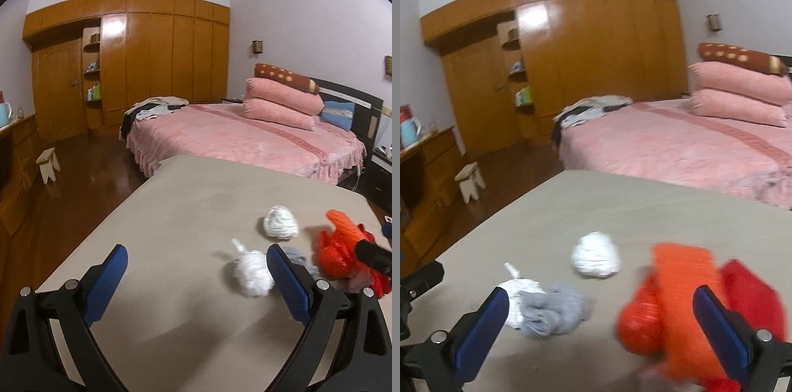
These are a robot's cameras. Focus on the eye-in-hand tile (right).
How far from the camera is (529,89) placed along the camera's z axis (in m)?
2.743

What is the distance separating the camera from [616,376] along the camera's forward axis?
0.493 ft

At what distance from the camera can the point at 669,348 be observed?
121mm

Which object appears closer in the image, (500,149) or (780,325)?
(780,325)

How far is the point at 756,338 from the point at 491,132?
3849mm

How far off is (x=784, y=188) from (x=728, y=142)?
0.281 meters

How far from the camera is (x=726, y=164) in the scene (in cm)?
61.4

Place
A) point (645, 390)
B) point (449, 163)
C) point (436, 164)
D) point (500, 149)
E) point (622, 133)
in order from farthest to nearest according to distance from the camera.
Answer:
1. point (500, 149)
2. point (449, 163)
3. point (436, 164)
4. point (622, 133)
5. point (645, 390)

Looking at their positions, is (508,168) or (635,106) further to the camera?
(508,168)

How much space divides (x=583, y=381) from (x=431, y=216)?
158.9cm

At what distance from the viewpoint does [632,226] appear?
1.102 ft

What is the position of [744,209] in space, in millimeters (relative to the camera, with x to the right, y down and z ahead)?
(244, 17, 321)

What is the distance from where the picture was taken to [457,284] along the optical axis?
27.7 centimetres

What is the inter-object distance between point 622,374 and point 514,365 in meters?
0.105

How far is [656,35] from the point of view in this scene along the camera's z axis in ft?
8.813

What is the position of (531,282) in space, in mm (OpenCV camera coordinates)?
(-71, 92, 229)

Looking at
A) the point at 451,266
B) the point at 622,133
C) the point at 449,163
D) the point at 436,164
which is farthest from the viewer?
the point at 449,163

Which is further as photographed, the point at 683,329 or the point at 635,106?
the point at 635,106

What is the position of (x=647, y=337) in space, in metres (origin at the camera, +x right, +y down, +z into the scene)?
(0.042, 0.112, 0.155)

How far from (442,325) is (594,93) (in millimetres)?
3158

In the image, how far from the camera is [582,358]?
0.170 meters

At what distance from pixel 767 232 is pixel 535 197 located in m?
0.438

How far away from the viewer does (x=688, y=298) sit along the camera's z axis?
0.505 ft
